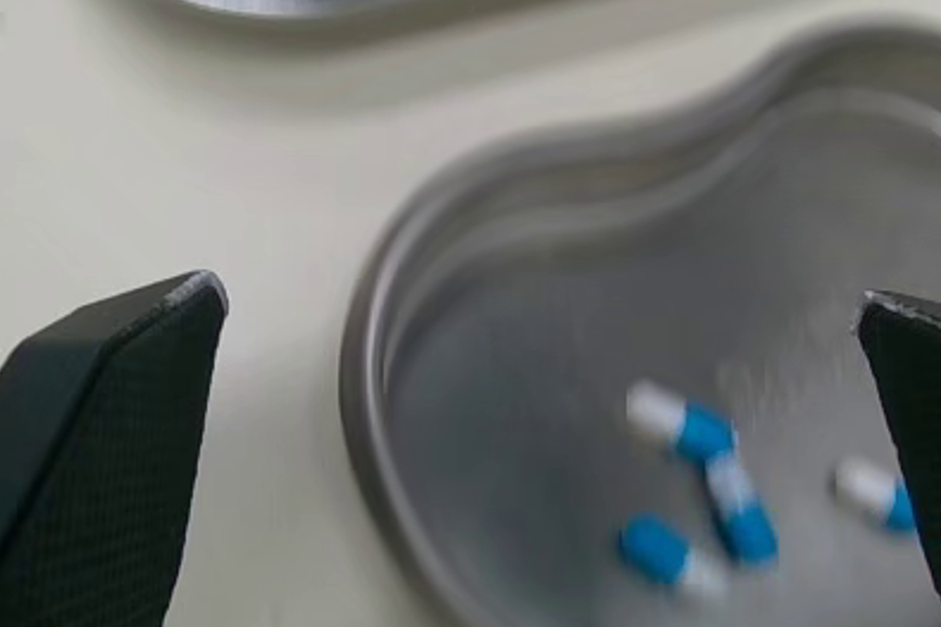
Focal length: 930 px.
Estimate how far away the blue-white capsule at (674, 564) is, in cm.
15.6
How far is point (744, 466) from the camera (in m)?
0.168
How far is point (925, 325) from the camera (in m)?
0.090
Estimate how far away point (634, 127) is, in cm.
19.1
